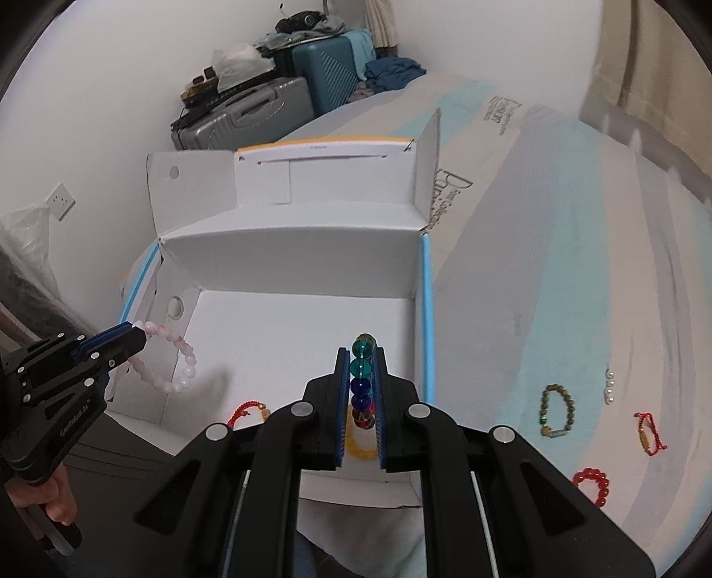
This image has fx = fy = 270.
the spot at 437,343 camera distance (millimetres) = 312
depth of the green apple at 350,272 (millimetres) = no green apple visible
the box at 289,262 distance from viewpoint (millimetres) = 312
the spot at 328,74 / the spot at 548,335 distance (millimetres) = 1004
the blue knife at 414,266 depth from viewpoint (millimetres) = not in frame
